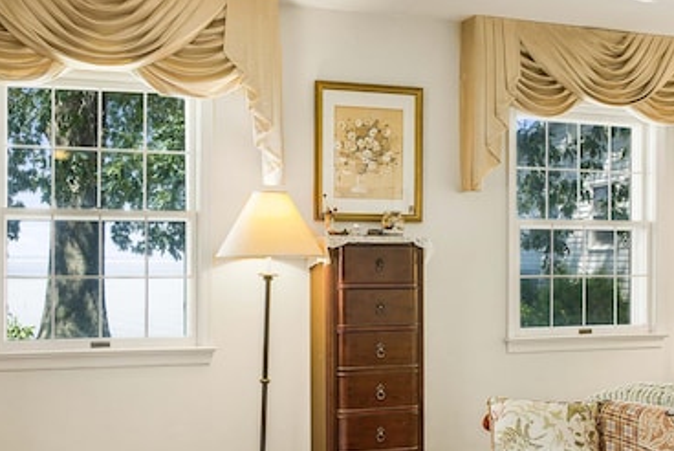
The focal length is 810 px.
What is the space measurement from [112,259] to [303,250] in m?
0.98

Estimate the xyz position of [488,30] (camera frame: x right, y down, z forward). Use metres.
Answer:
(0.81, -1.05, 4.47)

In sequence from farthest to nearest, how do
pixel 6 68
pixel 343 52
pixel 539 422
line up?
pixel 343 52 > pixel 6 68 > pixel 539 422

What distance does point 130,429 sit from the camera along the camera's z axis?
3.89m

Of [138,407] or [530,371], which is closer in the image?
[138,407]

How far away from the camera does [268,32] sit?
4056 millimetres

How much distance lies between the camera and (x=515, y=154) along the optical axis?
187 inches

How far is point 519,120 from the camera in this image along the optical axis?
15.8 feet

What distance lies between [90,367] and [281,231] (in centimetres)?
114

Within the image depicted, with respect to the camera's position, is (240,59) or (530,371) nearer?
(240,59)

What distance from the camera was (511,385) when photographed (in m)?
4.65

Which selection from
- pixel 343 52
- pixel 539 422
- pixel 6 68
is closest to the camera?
pixel 539 422

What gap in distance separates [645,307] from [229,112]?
2.80 m

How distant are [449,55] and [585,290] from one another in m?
1.62

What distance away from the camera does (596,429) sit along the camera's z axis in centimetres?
283

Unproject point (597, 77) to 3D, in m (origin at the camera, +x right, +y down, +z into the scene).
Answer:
(1.46, -0.83, 4.69)

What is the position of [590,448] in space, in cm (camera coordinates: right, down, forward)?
(86, 76, 277)

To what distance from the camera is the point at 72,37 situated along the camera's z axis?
368 cm

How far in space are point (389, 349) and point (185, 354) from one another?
1.00 m

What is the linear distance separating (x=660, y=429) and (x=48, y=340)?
271 centimetres

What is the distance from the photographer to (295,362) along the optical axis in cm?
420

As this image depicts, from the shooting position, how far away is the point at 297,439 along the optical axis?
13.7 feet

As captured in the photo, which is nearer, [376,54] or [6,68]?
[6,68]
